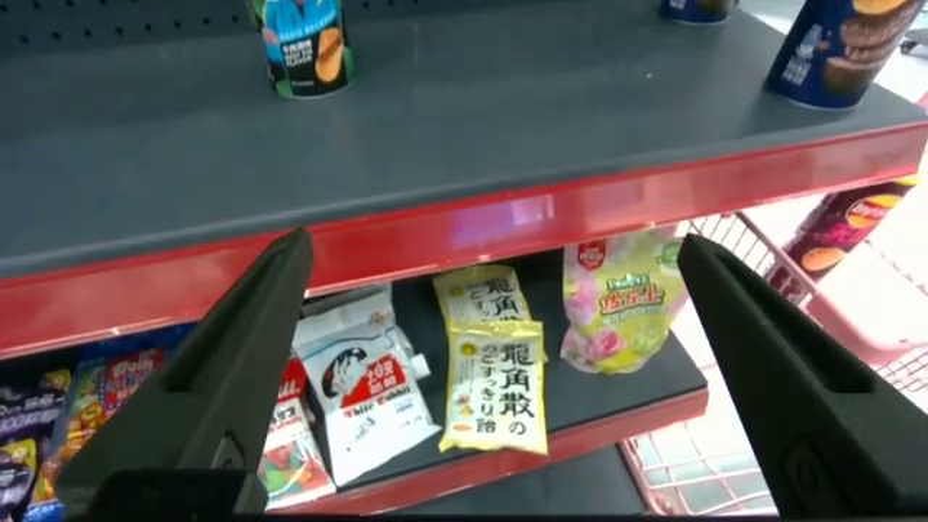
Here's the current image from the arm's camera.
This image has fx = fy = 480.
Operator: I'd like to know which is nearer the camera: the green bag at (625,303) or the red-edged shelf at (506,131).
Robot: The closer one is the red-edged shelf.
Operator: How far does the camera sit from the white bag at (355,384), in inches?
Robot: The depth is 24 in.
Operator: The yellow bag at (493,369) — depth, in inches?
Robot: Somewhere near 25 in.
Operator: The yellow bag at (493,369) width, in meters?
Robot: Something like 0.12 m.
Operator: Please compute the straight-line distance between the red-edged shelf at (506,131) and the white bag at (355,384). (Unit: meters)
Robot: The distance is about 0.41 m.
